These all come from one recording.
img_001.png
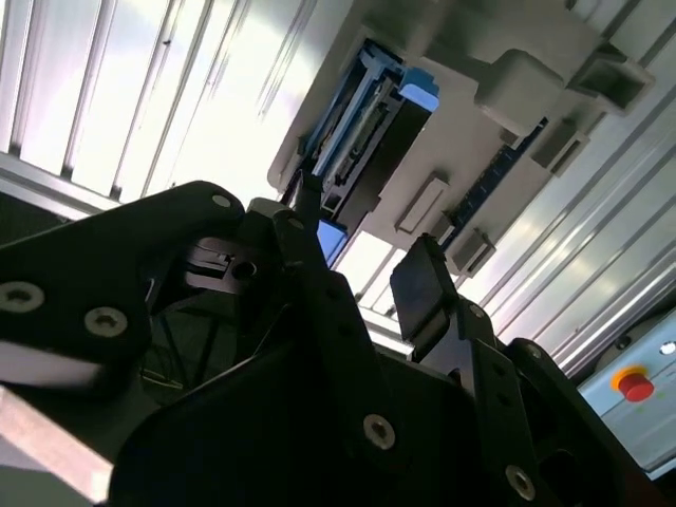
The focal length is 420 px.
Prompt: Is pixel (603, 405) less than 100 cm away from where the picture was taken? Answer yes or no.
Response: Yes

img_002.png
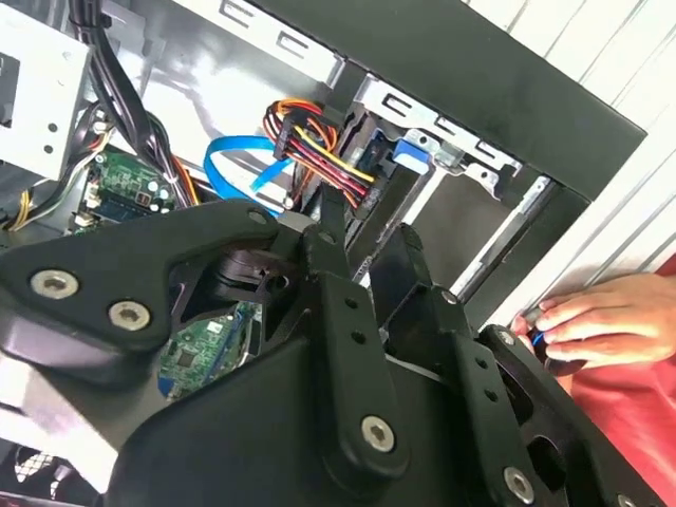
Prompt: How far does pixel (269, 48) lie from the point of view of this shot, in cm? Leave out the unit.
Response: 15.6

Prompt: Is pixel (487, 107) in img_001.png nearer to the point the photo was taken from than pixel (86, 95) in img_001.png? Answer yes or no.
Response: Yes

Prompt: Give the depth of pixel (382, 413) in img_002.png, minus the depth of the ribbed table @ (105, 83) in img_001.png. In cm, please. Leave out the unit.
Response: -24.4

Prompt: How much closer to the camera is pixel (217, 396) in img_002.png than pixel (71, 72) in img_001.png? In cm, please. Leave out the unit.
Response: 24.1

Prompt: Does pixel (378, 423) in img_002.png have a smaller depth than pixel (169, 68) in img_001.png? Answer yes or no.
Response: Yes

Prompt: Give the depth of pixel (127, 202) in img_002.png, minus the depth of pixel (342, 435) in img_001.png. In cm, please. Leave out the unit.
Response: 27.8

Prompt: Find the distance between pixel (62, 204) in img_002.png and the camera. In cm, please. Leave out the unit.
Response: 34.8

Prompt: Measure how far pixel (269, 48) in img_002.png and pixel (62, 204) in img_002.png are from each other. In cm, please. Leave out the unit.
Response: 28.3

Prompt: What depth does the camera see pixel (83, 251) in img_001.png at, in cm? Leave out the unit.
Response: 7.2

